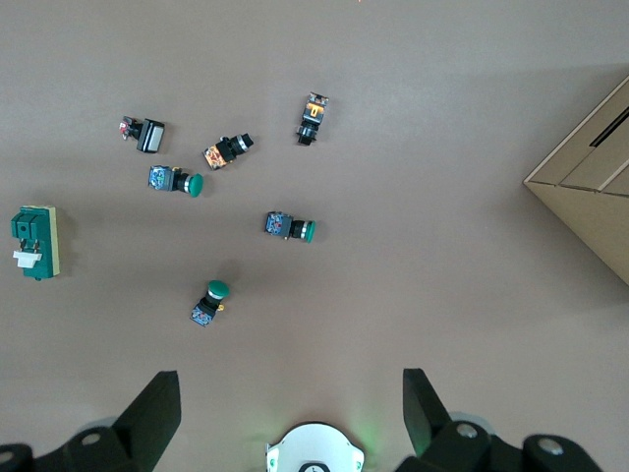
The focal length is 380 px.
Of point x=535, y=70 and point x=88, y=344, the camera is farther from point x=88, y=344.
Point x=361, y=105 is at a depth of 60.0 cm.
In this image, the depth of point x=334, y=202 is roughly 63.5 cm.
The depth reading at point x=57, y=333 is 70.0 cm.
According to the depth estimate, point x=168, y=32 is 58.0 cm from the camera.
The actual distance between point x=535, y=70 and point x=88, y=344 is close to 89.9 cm.
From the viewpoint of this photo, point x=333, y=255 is 65.6 cm away.
